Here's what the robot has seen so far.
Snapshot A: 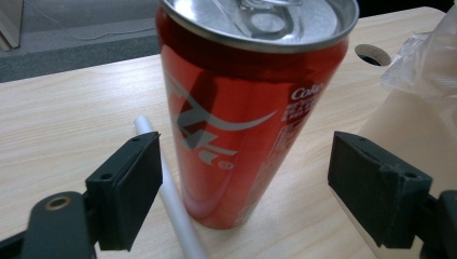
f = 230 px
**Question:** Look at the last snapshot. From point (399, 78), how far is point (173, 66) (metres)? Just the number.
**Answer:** 0.115

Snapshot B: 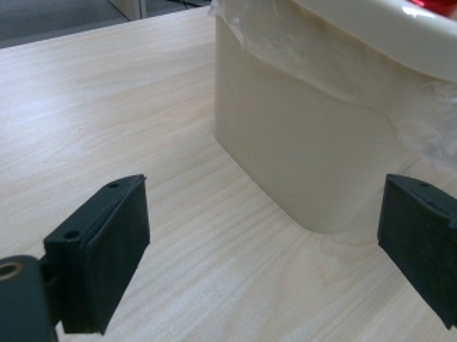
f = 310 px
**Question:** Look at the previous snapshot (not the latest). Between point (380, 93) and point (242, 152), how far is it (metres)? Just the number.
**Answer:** 0.259

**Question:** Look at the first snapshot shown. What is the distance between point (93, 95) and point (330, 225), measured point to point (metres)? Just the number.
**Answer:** 0.238

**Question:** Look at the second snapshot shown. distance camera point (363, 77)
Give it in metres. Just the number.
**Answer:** 0.127

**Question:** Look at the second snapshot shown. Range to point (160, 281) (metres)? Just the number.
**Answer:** 0.188

